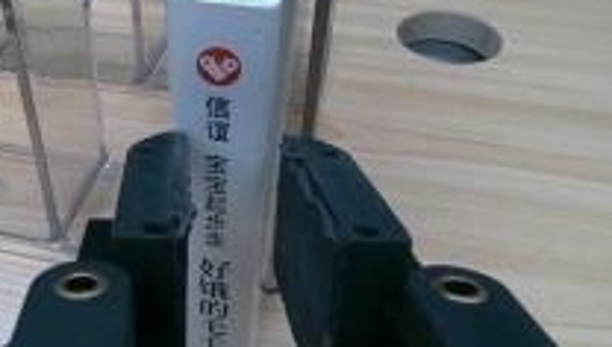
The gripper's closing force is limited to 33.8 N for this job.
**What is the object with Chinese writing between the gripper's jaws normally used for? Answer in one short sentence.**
It looks like a book, which is normally used for reading.

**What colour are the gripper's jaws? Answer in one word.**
Black

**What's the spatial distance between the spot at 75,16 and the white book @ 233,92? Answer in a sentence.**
A straight line from the spot at 75,16 to the white book @ 233,92 would be 12.9 cm long.

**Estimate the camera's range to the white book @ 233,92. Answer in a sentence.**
The depth of the white book @ 233,92 is 9.0 cm.

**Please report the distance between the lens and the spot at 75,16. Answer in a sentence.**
The estimated depth of the spot at 75,16 from the camera is 19.5 cm.

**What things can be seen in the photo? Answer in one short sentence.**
There is a white book spine with Chinese text, clear plastic holders, a wooden surface with a round hole, and two dark gripper jaws.

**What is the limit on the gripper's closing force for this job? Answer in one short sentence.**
The closing force is limited to 33.8 N.

